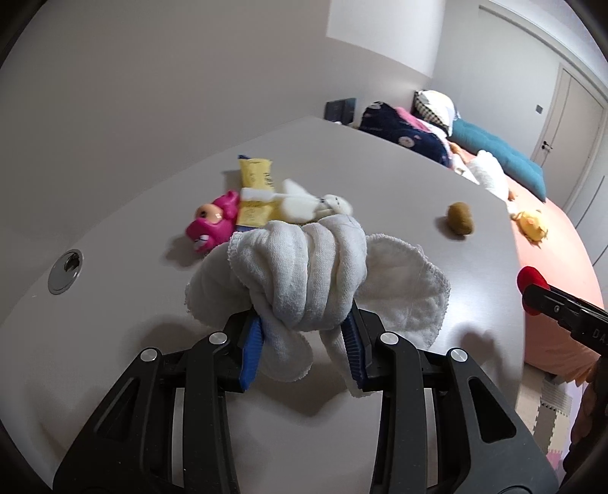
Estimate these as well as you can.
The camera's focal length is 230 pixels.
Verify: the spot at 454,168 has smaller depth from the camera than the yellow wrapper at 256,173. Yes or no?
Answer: No.
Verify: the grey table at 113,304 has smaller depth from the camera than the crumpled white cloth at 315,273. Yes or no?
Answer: No.
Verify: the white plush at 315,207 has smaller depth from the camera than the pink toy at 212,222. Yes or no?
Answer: No.
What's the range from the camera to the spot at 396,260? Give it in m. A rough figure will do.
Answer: 0.12 m.
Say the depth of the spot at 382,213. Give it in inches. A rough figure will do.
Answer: 11 in.
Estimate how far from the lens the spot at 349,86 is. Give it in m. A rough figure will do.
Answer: 0.58 m.
